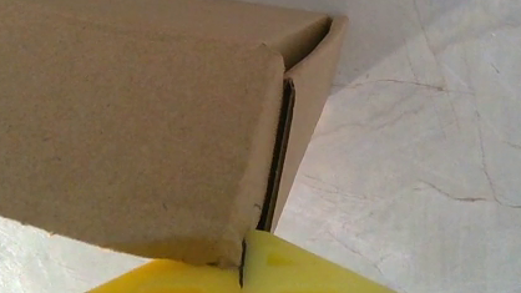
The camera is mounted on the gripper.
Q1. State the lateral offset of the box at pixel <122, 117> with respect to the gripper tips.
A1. Left by 2 centimeters

